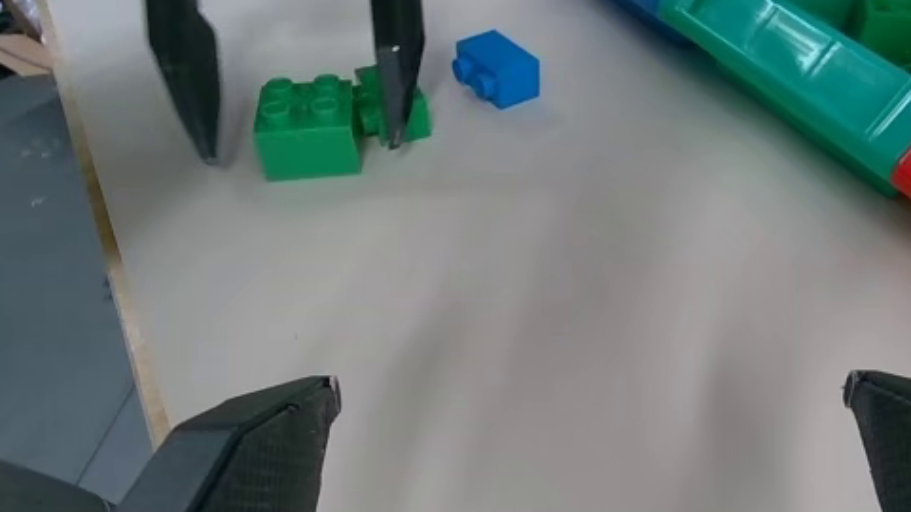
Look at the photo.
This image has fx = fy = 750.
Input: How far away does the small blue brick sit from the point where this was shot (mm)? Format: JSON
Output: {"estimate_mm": 276}
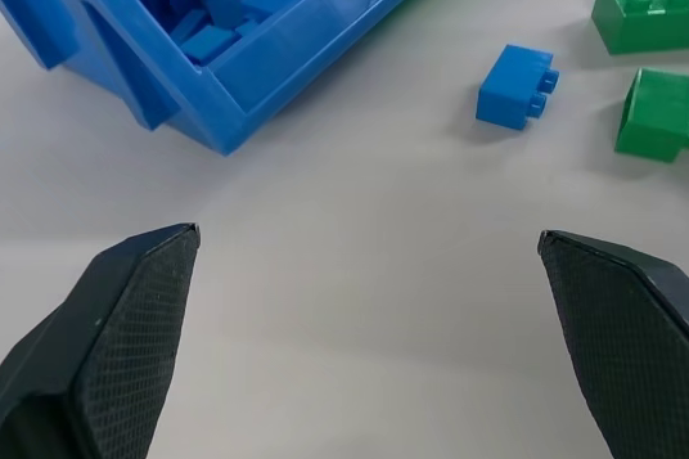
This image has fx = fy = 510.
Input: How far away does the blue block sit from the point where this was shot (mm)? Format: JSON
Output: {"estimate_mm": 192}
